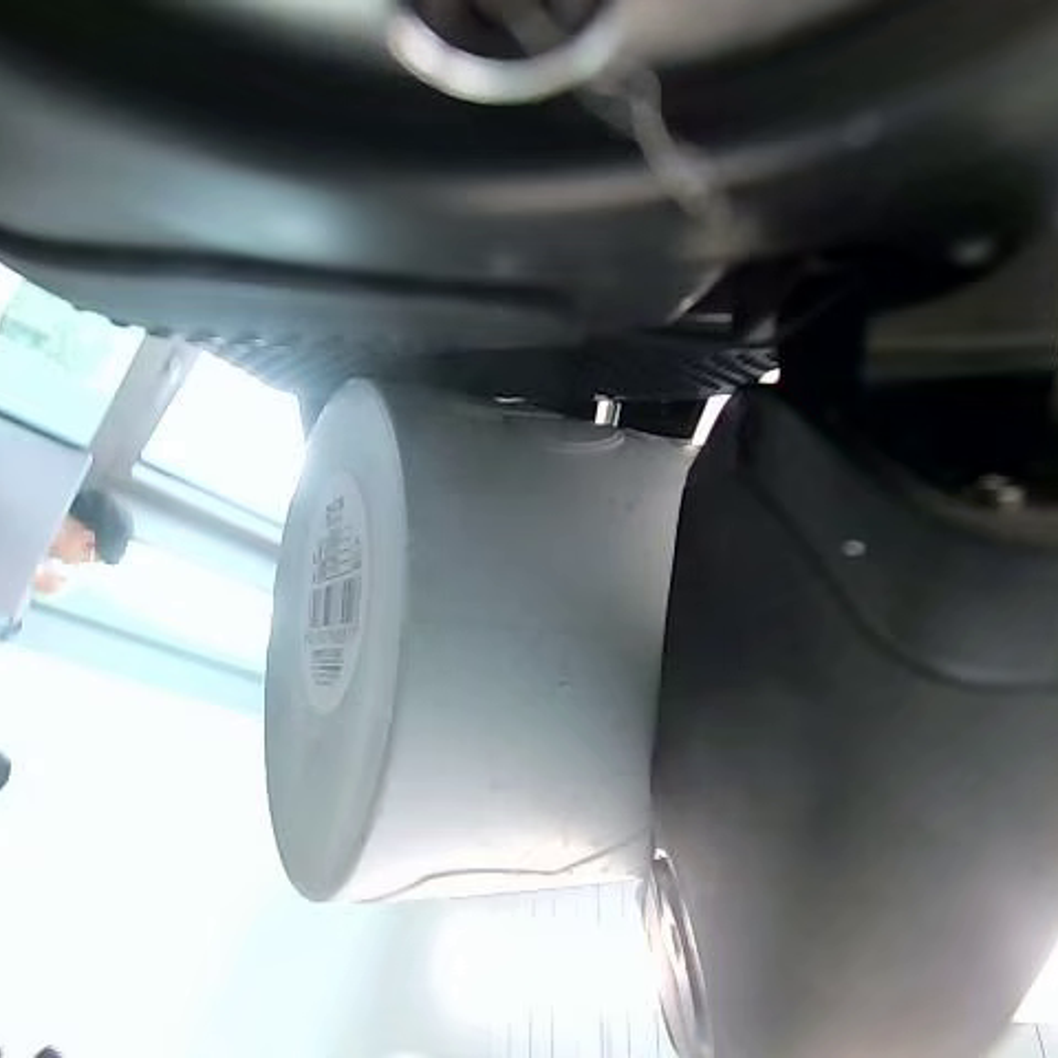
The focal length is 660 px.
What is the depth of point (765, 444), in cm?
5.7
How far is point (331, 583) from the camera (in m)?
0.082
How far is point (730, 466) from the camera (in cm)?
6.1
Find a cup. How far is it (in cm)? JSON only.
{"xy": [468, 638], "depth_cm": 6.7}
